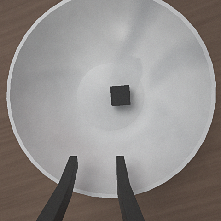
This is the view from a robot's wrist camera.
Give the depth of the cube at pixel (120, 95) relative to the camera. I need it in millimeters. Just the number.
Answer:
184
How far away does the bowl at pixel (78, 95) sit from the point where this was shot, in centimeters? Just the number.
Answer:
20.5
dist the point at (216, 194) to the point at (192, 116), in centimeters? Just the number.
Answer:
8.5
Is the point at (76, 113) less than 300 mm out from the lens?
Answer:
yes
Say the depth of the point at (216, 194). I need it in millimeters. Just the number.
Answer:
194
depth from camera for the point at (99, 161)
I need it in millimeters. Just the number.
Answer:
187
